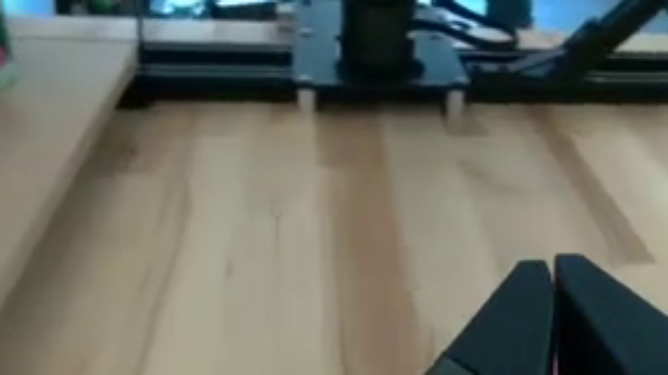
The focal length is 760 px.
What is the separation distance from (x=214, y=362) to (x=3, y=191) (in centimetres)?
12.0

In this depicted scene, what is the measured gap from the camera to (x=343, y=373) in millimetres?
317

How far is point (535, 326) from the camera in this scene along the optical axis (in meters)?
0.079

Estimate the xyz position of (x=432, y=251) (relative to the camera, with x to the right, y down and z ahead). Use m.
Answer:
(0.052, 0.033, 0.393)

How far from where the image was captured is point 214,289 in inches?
14.50

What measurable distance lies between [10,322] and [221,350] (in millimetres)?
91

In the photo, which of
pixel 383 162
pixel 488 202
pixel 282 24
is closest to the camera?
pixel 488 202

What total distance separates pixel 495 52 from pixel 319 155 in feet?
0.630

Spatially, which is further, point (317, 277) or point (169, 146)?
point (169, 146)

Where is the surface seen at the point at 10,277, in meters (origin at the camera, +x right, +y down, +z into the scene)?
(-0.118, 0.033, 0.313)

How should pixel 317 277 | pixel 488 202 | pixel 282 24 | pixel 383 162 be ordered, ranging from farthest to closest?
pixel 282 24
pixel 383 162
pixel 488 202
pixel 317 277

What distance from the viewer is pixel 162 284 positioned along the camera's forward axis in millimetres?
373

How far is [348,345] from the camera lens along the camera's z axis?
0.333 m

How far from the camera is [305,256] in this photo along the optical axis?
0.390 m

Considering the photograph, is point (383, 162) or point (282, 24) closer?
point (383, 162)

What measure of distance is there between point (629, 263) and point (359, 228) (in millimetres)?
145

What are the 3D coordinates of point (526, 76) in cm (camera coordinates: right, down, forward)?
(14.6, -8.5, 56.1)

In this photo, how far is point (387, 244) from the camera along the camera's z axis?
0.400 metres

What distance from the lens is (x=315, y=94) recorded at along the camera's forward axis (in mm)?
548

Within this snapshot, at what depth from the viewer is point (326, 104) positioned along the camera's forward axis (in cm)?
55.8

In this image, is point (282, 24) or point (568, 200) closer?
point (568, 200)

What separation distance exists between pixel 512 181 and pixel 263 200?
0.149 meters

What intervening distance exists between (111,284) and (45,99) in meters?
0.128
